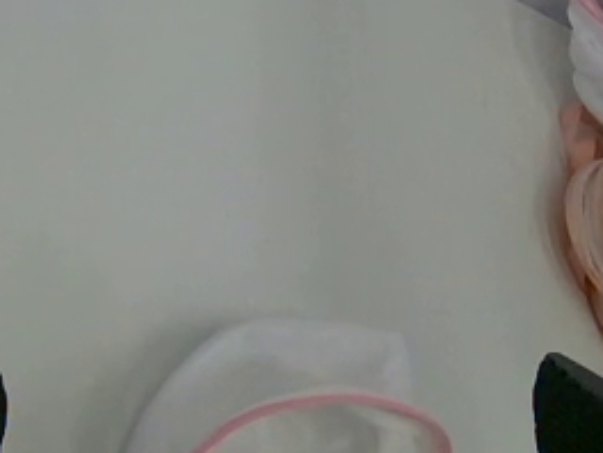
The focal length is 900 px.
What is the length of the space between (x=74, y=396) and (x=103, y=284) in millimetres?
66

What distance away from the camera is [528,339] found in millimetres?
680

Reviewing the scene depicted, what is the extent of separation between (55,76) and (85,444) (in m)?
0.215

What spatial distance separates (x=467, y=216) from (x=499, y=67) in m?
0.200

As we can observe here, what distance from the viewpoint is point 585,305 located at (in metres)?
0.748

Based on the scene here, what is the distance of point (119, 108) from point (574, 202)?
403 mm

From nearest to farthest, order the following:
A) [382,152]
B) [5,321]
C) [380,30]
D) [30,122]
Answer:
1. [5,321]
2. [30,122]
3. [382,152]
4. [380,30]

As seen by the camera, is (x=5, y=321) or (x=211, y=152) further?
(x=211, y=152)

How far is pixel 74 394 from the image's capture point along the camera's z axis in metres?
0.435

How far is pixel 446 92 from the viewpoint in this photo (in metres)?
0.761

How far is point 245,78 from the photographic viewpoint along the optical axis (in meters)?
0.615

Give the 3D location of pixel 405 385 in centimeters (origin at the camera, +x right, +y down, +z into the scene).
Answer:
(6.0, 9.3, 52.5)

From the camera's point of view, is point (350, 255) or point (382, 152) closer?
point (350, 255)

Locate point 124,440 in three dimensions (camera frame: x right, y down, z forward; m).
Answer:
(-0.089, 0.107, 0.441)

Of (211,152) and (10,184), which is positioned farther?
(211,152)

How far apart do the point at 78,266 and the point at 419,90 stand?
36.7 centimetres

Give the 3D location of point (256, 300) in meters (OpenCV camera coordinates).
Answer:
(-0.027, 0.045, 0.533)

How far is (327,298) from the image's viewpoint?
57.0 cm

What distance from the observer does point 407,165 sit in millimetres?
683

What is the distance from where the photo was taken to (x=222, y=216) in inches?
21.56

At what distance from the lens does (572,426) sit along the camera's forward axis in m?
0.129

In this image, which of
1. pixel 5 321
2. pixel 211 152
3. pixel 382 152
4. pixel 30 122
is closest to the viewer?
pixel 5 321
